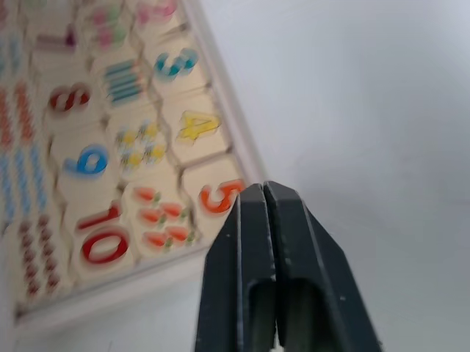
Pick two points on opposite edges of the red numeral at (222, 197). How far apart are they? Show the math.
Physical size: about 1.3 cm
Edge pixels: (220, 184), (225, 211)
Size in pixels = sqrt((225 - 220)^2 + (211 - 184)^2) = 27 px
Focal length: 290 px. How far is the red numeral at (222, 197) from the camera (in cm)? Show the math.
Depth = focal length * physical size / size in pixels = 290 * 1.3 / 27 = 14.0 cm
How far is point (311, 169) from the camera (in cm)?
13.8
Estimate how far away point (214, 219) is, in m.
0.130
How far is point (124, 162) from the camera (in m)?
0.135
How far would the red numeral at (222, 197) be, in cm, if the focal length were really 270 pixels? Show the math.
Depth = focal length * physical size / size in pixels = 270 * 1.3 / 27 = 13.0 cm
